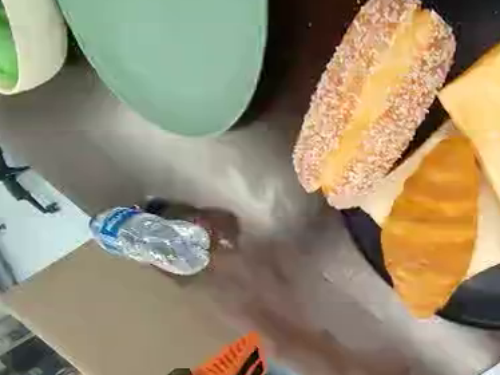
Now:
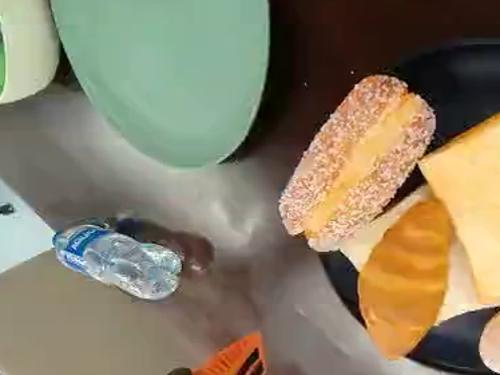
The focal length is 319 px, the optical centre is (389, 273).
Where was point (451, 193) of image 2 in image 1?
[477, 125]
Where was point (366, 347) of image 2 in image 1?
[396, 308]
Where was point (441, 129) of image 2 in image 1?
[463, 50]
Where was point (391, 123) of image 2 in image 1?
[404, 48]
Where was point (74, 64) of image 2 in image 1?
[81, 42]
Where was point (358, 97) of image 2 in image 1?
[365, 20]
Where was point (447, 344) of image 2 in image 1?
[481, 298]
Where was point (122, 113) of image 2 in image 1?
[132, 87]
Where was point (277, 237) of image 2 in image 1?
[299, 203]
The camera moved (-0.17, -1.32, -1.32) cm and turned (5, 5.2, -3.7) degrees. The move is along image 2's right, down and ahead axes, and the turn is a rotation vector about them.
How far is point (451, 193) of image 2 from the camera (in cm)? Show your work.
In image 1: (477, 125)
Lens distortion: small
Without the rotation = (477, 125) rotated by (-5, -5.2, 3.7) degrees = (452, 165)
Shift in y = 165 − 193 = -28 px
Pixels from centre = 165 − 273 = -108 px
Depth = (focal length × move down − pixels from centre × move ahead) / shift = (319 × (-1.32) − (-108) × (-1.32)) / (-28) = (-421.08 − 142.56) / (-28) = -563.64 / (-28) = 20.1 cm
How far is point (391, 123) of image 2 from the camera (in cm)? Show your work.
In image 1: (404, 48)
Lens distortion: small
Without the rotation = (404, 48) rotated by (-5, -5.2, 3.7) degrees = (388, 88)
Shift in y = 88 − 123 = -35 px
Pixels from centre = 88 − 273 = -185 px
Depth = (focal length × move down − pixels from centre × move ahead) / shift = (319 × (-1.32) − (-185) × (-1.32)) / (-35) = (-421.08 − 244.2) / (-35) = -665.28 / (-35) = 19.0 cm
